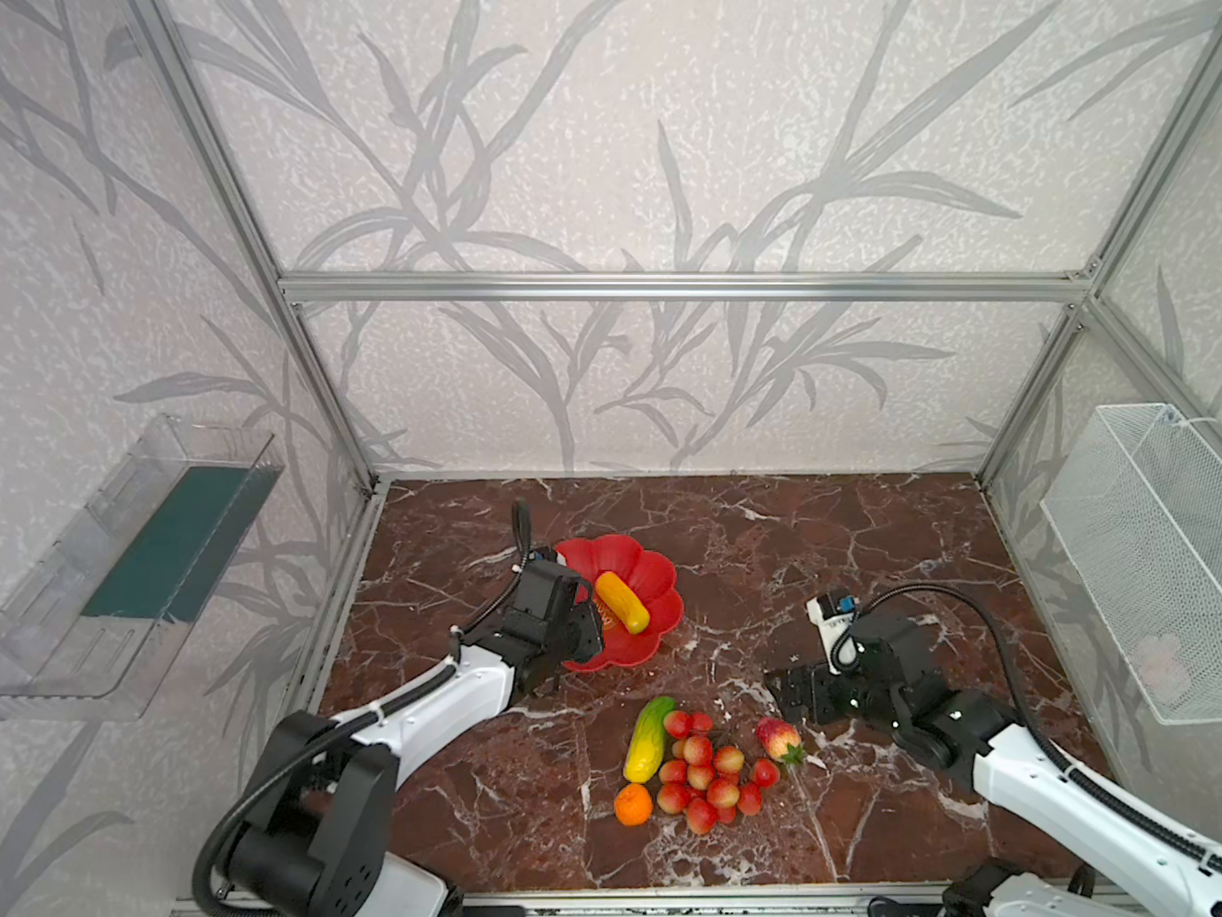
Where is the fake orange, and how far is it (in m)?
(632, 804), 0.816 m
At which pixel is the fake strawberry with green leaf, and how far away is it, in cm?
(780, 740), 86.6 cm
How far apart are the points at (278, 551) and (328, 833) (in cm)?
69.8
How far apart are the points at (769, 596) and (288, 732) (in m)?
0.761
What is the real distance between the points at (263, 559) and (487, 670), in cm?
57.0
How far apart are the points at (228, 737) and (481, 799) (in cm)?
35.7
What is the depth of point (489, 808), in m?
0.855
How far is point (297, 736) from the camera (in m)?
0.459
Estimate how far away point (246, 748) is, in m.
0.922
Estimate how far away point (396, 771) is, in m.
0.461
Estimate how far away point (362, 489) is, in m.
1.256
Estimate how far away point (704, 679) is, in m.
0.975
